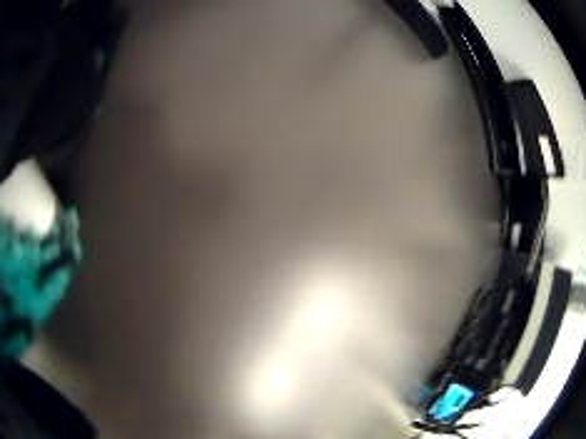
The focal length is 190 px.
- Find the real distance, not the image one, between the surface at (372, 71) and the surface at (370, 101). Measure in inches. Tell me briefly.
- roughly 1 inch
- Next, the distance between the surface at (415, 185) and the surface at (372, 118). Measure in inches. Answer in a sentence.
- I'd say 2 inches.
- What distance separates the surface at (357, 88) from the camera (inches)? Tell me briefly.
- 4 inches from the camera.
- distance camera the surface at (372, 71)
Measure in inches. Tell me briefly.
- Somewhere near 4 inches.
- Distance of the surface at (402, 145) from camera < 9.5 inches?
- Yes.
